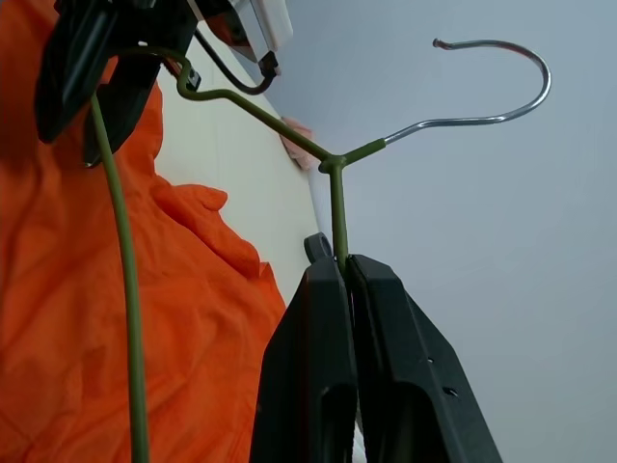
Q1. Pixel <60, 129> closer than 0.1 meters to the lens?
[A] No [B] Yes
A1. [A]

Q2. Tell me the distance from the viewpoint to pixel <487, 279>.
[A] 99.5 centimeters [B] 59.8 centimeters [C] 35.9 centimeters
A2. [B]

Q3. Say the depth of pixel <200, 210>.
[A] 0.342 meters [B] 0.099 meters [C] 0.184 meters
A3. [A]

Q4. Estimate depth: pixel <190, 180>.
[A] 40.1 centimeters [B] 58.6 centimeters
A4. [A]

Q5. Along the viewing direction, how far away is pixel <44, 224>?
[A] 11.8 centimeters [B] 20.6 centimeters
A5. [B]

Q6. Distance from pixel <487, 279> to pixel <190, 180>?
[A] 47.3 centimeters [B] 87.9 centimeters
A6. [A]

